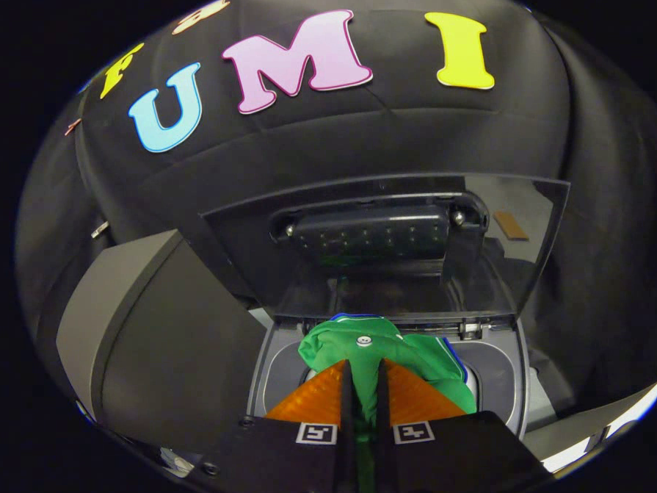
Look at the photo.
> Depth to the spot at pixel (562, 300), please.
43.7 centimetres
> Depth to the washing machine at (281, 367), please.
34.0 centimetres
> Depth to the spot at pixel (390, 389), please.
9.8 centimetres
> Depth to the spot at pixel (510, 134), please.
46.2 centimetres
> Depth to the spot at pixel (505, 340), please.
24.3 centimetres
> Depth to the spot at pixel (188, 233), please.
87.7 centimetres
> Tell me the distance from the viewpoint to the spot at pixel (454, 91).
42.1 centimetres
